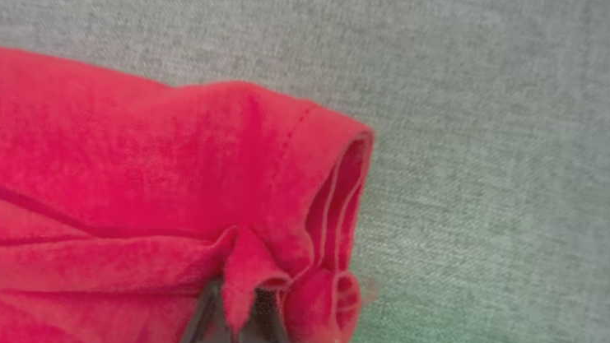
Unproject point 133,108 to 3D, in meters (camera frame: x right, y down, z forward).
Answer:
(-0.039, -0.015, 0.091)

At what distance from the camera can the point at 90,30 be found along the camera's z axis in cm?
10.9

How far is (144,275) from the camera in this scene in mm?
86

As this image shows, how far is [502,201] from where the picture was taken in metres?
0.109

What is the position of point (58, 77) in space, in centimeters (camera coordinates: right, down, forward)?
(-5.9, -2.3, 9.1)

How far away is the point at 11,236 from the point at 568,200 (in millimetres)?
135

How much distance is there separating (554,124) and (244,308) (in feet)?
0.296

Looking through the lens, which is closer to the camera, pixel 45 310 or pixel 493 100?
pixel 45 310

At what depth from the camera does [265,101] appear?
9.1cm

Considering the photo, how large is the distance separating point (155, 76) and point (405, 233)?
0.249 feet

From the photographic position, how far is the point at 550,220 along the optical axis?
109mm

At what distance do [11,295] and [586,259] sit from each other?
0.458 ft

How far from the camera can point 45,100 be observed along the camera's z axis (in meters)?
0.090

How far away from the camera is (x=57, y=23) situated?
10.8 centimetres

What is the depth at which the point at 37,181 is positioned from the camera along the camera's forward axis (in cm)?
9.0

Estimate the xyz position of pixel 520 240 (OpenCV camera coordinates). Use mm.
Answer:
(51, 17, 107)

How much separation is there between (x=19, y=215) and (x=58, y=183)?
0.040 feet

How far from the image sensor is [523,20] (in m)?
0.121

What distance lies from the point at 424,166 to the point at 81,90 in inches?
3.36
